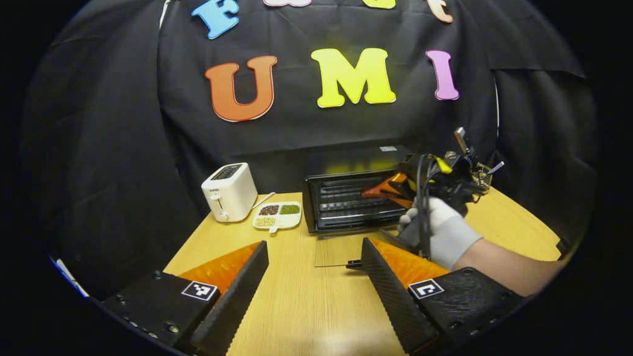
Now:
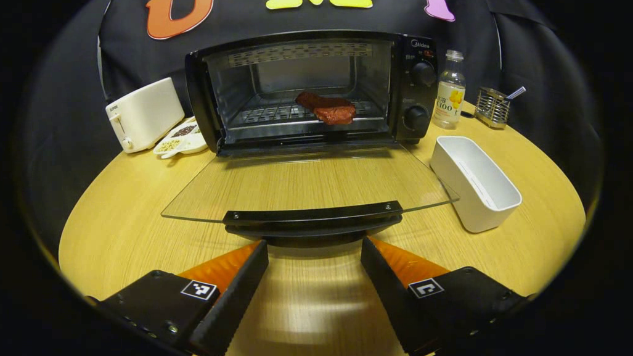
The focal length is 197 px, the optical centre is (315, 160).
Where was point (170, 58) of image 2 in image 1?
[240, 141]
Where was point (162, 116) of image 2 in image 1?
[248, 197]
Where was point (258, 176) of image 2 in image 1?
[341, 243]
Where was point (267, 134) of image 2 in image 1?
[342, 220]
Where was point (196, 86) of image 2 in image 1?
[308, 197]
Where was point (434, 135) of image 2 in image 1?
hidden
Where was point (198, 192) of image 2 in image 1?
[307, 254]
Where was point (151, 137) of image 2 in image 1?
[244, 213]
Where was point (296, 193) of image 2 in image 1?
hidden
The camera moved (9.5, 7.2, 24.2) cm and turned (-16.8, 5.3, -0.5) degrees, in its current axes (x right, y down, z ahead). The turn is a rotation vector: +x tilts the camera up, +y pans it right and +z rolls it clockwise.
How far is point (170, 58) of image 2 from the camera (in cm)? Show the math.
Same point in image 1: (240, 141)
Lens distortion: too large to triangulate
Depth by eye ≈ 40.9 cm
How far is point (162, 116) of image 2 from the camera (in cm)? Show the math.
Same point in image 1: (248, 197)
Lens distortion: too large to triangulate
Depth by eye ≈ 36.9 cm
